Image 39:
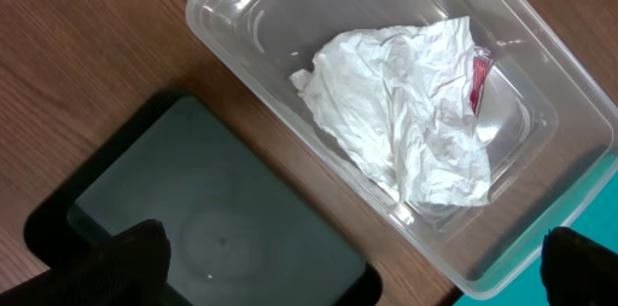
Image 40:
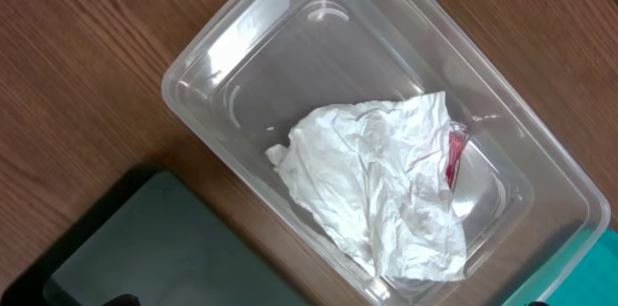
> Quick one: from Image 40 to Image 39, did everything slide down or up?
up
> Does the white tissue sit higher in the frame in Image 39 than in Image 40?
yes
